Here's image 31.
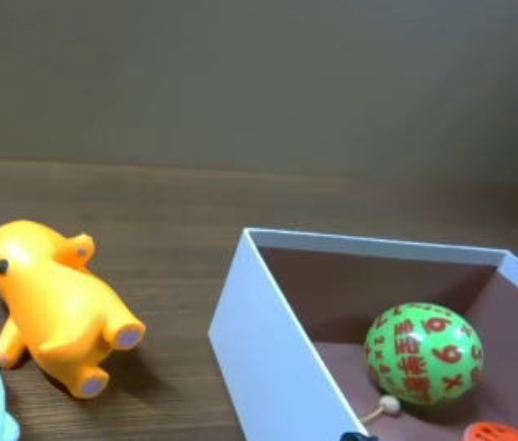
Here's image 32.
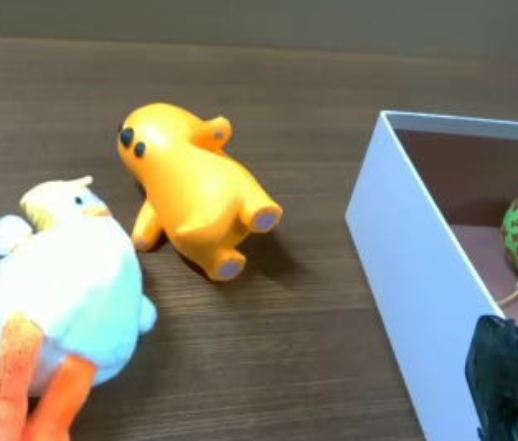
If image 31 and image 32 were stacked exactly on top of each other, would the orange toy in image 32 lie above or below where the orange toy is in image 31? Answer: above
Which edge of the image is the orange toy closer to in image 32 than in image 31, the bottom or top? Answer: top
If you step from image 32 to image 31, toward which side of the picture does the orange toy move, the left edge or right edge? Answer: left edge
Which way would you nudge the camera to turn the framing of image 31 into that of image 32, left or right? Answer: left
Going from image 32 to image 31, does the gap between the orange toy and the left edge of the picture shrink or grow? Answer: shrink
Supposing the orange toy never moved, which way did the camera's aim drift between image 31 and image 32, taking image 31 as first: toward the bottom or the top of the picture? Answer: the bottom
